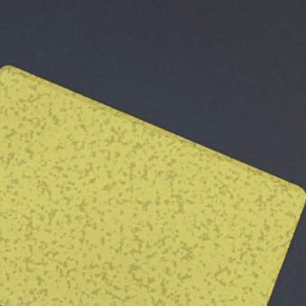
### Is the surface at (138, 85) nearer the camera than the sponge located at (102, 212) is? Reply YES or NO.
NO

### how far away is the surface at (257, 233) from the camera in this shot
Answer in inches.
It's about 5.3 inches away.

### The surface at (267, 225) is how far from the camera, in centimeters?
The depth is 13.4 centimeters.

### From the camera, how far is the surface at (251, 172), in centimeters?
Roughly 13.6 centimeters from the viewpoint.

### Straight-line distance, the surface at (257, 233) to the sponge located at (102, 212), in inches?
Estimated: 1.7 inches.

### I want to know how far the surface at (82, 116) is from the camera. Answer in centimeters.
The depth is 13.5 centimeters.

